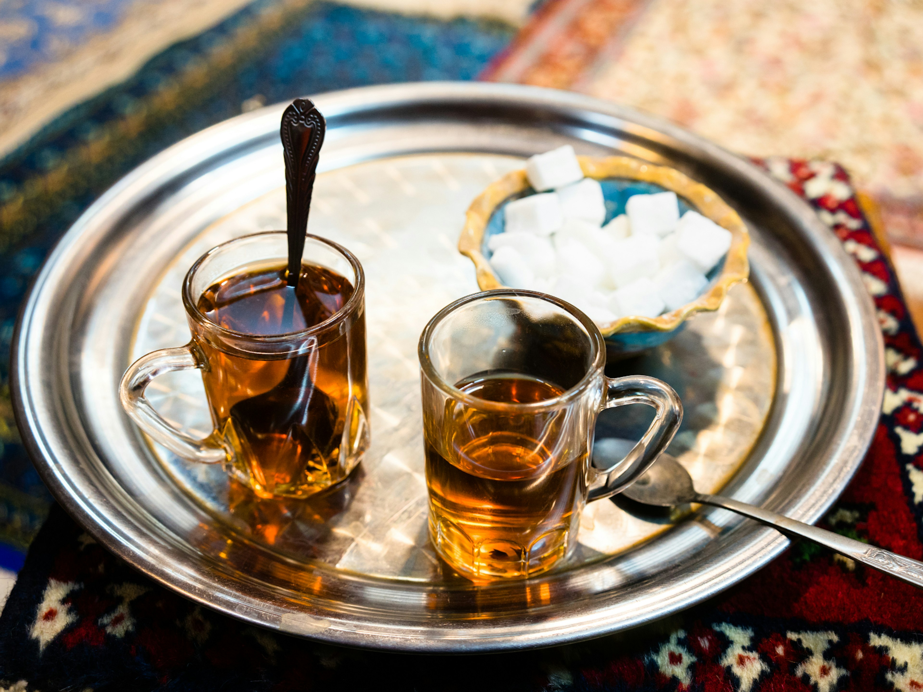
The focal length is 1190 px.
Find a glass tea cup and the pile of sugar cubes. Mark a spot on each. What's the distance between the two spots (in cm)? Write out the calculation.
Glass tea cup: pixel (521, 430), depth ≈ 35.1 cm
Pile of sugar cubes: pixel (602, 253), depth ≈ 45.3 cm
Difference across the image ≈ 7.0 cm
Depth difference = 45.3 - 35.1 = 10.2 cm
Total distance = √(difference across the image² + depth difference²) = √(7.0² + 10.2²) = 12.4 cm
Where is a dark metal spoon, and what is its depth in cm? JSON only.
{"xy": [296, 386], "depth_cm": 37.8}
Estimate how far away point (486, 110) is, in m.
0.570
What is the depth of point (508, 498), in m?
0.360
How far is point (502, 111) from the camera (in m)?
0.569
